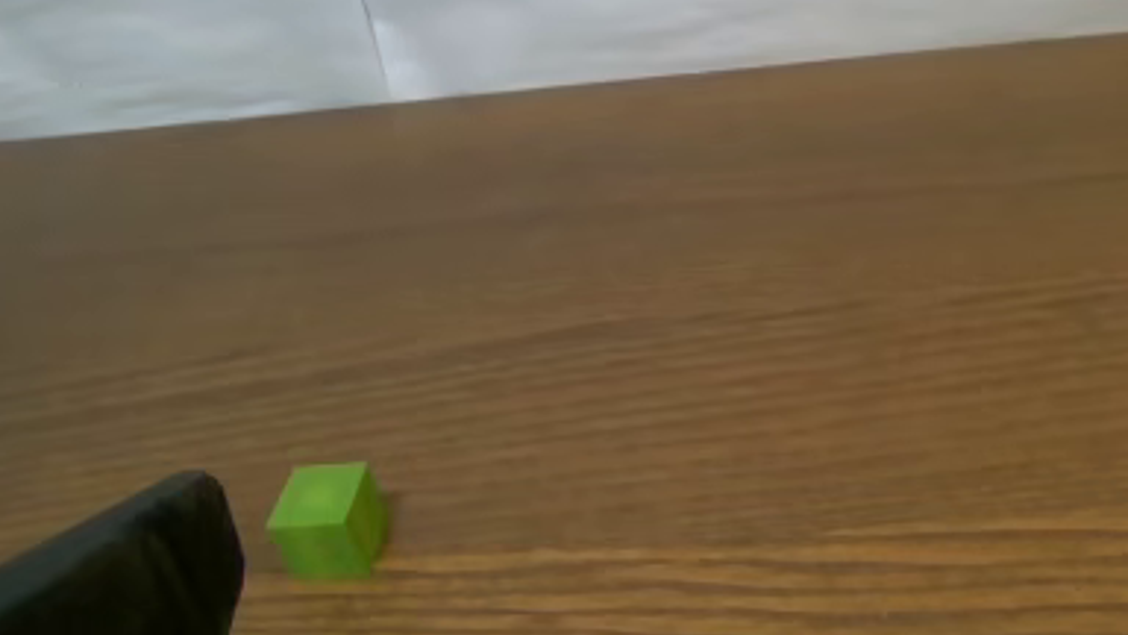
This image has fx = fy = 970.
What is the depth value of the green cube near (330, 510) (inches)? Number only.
12.5

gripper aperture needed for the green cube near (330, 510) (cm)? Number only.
3.7

